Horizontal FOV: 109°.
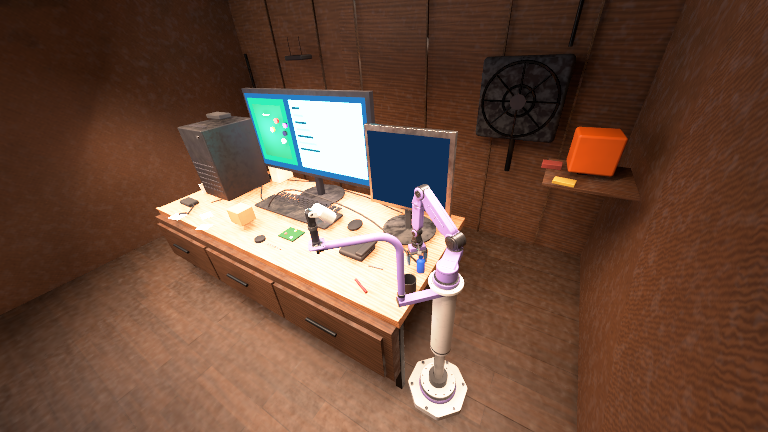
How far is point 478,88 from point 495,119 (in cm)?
36.9

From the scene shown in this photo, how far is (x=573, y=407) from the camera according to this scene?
5.522ft

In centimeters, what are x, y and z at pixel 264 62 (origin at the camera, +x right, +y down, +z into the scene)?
(-163.6, -210.1, 377.2)

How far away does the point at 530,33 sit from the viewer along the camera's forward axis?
7.143 ft

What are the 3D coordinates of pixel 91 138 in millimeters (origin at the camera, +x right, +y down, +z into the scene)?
(-3002, -796, 2829)

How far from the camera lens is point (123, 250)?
3.269 meters

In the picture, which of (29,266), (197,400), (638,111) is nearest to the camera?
(197,400)

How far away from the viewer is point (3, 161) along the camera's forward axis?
2.405 metres

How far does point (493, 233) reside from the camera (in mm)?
3201

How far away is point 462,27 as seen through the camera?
2393 mm

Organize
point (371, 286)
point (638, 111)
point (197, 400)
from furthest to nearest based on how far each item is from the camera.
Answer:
point (638, 111) → point (197, 400) → point (371, 286)

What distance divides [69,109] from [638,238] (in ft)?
15.344

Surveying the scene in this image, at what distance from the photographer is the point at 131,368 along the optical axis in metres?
2.063

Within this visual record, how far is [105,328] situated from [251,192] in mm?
1668

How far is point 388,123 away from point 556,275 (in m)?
2.362

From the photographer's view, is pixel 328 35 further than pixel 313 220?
Yes

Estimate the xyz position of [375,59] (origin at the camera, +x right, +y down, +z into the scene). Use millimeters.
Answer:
(-91, -1667, 2936)

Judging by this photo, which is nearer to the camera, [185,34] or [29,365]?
[29,365]

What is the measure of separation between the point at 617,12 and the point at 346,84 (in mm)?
2472

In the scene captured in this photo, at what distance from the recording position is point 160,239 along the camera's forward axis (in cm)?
352.0

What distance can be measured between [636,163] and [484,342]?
1.606 metres

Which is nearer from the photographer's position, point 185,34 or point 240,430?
point 240,430

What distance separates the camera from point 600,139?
4.821 ft
